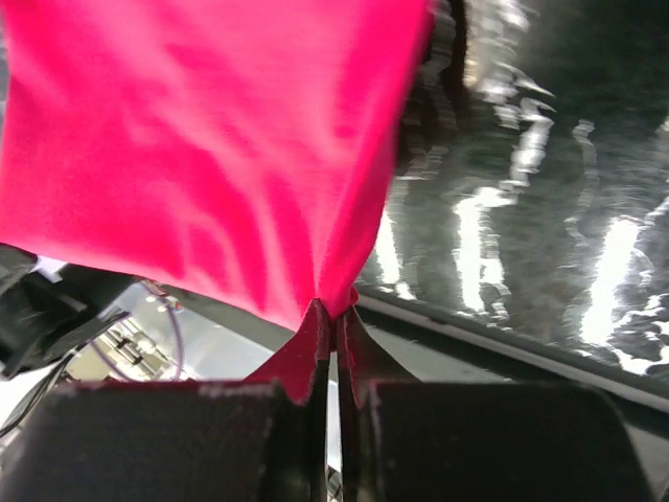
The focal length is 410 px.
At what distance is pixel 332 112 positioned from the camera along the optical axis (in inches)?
5.78

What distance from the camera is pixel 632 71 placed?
101 mm

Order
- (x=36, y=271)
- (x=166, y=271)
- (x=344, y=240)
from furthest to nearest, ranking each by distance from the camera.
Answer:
(x=36, y=271) → (x=166, y=271) → (x=344, y=240)

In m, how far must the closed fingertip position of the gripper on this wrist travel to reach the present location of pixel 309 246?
0.032

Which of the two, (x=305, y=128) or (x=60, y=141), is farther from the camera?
(x=60, y=141)

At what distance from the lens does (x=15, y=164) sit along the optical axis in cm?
21.0

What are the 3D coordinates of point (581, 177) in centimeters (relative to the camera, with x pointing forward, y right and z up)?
(12.6, 7.6, 2.4)

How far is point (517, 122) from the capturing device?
0.411ft

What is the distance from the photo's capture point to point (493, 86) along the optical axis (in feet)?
0.399

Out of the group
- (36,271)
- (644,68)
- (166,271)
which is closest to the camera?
(644,68)

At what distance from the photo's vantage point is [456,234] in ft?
0.568

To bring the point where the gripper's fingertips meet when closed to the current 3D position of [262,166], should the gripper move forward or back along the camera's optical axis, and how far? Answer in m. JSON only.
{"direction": "forward", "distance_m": 0.022}

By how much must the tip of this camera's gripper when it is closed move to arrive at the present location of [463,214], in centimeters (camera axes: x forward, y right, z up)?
(1.4, 5.2, 3.6)

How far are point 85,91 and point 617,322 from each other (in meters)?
0.258

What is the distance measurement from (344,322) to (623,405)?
161 millimetres

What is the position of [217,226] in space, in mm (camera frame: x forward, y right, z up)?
(188, -56, 13)

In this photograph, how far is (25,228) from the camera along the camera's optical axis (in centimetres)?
21.1

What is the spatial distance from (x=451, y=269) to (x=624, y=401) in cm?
10.2

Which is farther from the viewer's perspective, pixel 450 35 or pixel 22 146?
pixel 22 146

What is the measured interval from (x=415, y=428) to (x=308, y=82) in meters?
0.137

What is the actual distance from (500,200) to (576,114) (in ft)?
0.132

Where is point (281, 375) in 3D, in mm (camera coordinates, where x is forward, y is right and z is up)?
(81, -11, -24)

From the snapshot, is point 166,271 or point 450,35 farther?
point 166,271

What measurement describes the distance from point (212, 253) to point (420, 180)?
10.0 cm

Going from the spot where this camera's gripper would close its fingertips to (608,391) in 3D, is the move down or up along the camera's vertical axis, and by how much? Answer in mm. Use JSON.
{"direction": "down", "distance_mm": 45}

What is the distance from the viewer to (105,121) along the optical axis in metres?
0.199

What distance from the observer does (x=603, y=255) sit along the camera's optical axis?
0.142m
